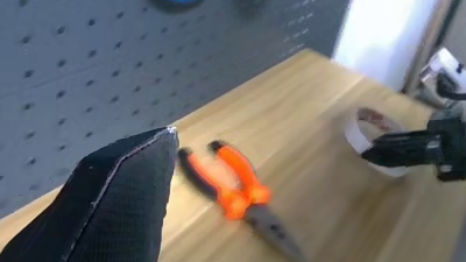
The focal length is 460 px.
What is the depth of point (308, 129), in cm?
51.2
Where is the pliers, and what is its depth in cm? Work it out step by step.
Position in the image: (245, 200)
Edge pixels: (232, 220), (265, 186)
Span in the image = sqrt((265 - 232)^2 + (220 - 186)^2) = 47 px
Real span: about 4.1 cm
Distance = focal length * real span / span in the image = 460 * 4.1 / 47 = 40.1 cm
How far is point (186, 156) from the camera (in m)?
0.407
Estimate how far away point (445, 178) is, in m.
0.424
